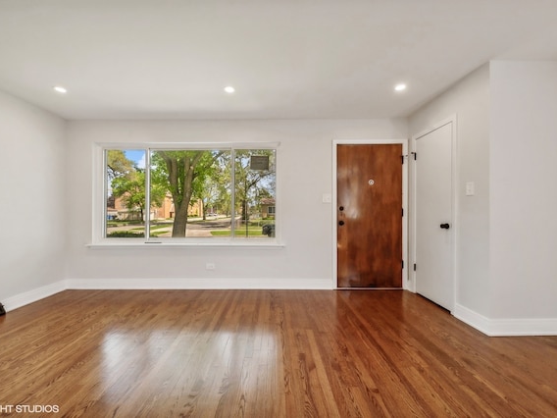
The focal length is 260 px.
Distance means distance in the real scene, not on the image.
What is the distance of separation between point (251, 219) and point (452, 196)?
2615 millimetres

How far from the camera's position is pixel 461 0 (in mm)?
1618

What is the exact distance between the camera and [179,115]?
3732mm

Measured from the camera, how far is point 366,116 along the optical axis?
12.1 ft

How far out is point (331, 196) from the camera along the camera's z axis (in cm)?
379

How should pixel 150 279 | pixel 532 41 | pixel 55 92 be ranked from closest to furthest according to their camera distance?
pixel 532 41
pixel 55 92
pixel 150 279

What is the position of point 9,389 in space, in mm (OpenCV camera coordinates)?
(-1676, 1125, 1741)

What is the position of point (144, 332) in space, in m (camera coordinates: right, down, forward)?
(-1.23, 1.13, 2.50)

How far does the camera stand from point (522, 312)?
7.55 ft

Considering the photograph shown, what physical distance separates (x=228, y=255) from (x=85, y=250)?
206cm

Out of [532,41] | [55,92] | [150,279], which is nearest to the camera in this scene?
[532,41]

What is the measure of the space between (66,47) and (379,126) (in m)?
3.52

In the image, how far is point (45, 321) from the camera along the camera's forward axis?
281 centimetres

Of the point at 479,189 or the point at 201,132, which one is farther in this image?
the point at 201,132

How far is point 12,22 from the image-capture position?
1.95 meters

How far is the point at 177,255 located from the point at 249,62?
2.76 metres

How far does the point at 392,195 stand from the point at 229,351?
292 cm

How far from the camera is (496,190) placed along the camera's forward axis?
91.0 inches

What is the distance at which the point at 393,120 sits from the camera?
147 inches

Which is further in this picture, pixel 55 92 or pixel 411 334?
pixel 55 92

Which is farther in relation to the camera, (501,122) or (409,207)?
(409,207)

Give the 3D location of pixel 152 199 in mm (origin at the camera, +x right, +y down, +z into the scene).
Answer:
(-1887, -140, 4092)

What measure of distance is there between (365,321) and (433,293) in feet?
3.69
